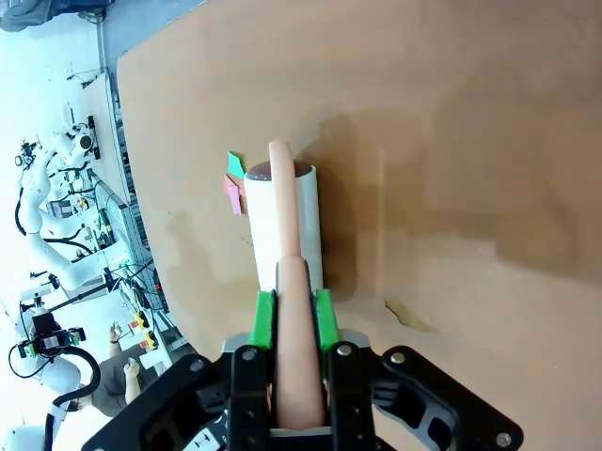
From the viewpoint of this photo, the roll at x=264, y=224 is 0.200m away.
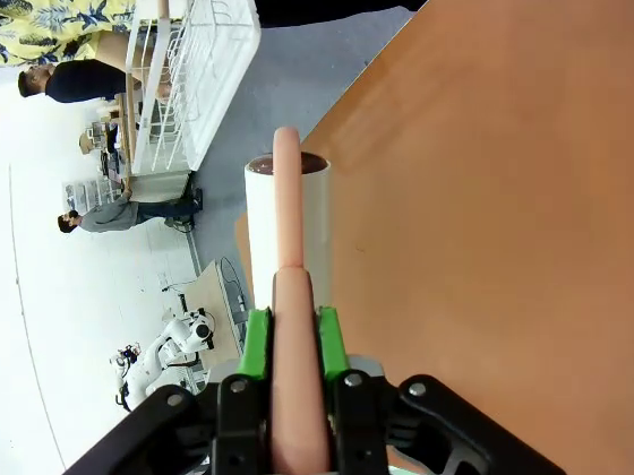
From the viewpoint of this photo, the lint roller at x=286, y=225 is 0.185m away.
